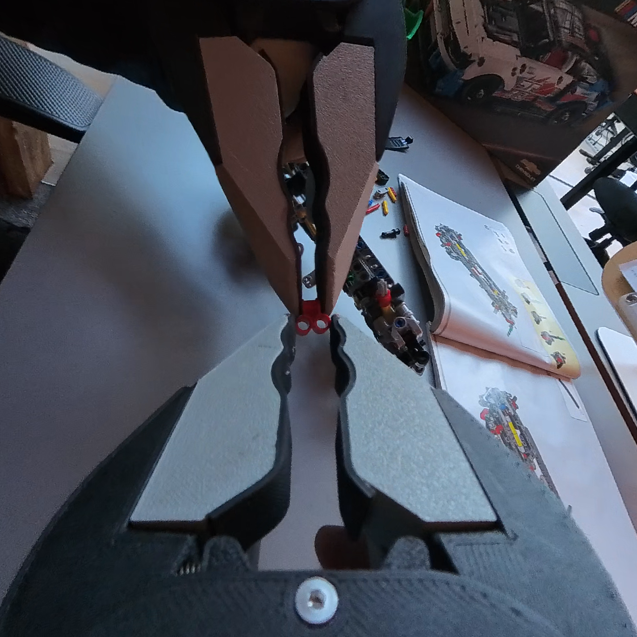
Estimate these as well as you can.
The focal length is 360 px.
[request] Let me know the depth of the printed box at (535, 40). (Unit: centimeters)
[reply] Roughly 63 cm
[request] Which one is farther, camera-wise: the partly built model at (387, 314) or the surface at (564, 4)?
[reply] The surface at (564, 4)
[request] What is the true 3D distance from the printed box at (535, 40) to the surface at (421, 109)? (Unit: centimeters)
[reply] Roughly 19 cm
